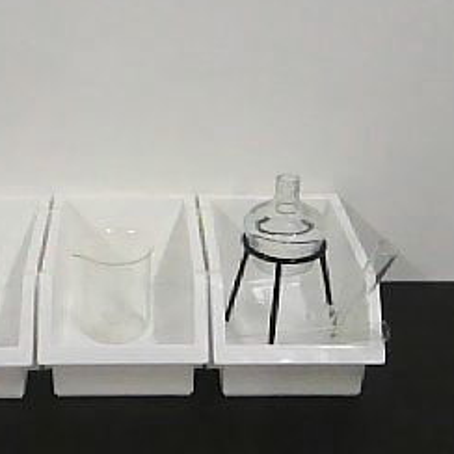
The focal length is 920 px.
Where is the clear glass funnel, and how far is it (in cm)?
(358, 261), 88.8 cm
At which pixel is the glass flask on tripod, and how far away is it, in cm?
(283, 237), 88.5 cm
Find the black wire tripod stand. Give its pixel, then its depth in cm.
(276, 261), 86.0 cm
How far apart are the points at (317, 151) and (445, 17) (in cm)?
18.8
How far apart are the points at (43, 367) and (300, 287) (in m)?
0.34
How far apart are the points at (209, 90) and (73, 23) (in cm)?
15.7
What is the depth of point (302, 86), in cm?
95.4
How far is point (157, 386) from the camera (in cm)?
85.1
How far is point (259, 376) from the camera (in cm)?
84.3
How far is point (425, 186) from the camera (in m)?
1.00
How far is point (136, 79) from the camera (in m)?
0.95
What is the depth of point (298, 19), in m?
0.93
